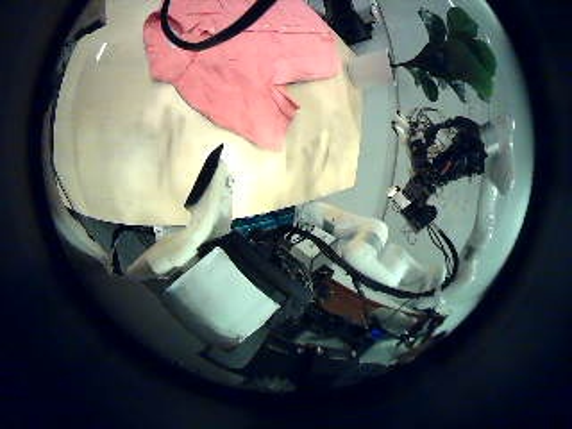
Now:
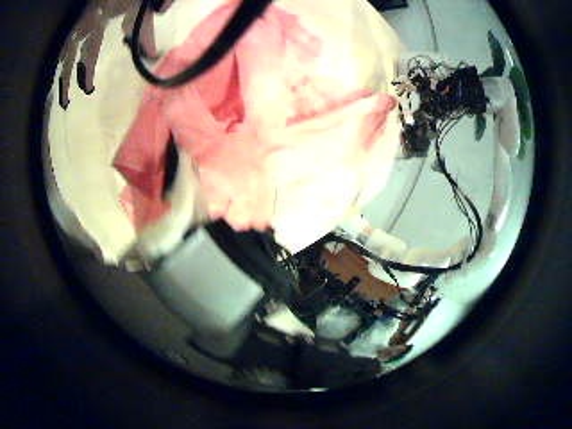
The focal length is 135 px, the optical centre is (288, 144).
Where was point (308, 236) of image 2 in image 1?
[256, 195]
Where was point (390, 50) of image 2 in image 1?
[337, 52]
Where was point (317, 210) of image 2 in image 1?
[264, 152]
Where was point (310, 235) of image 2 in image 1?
[258, 193]
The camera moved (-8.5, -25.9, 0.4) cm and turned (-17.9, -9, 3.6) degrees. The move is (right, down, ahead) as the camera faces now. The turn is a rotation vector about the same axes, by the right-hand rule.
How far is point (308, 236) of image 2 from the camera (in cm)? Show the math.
In image 1: (256, 195)
Lens distortion: too large to triangulate
Depth by eye ≈ 36.4 cm
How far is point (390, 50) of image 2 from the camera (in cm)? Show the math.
In image 1: (337, 52)
Lens distortion: too large to triangulate
Depth by eye ≈ 32.9 cm
